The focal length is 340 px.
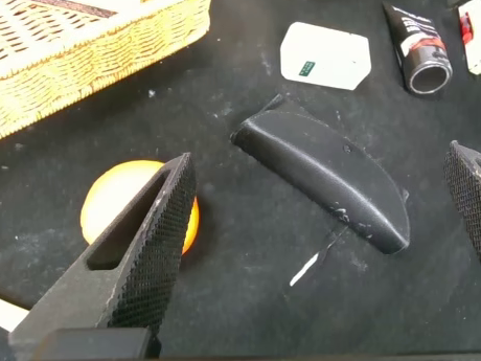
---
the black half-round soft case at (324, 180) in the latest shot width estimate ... 62 millimeters
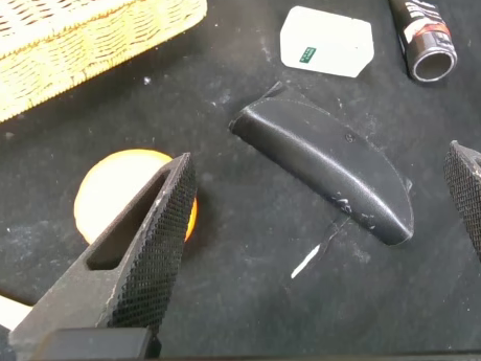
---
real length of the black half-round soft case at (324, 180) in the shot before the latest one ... 165 millimeters
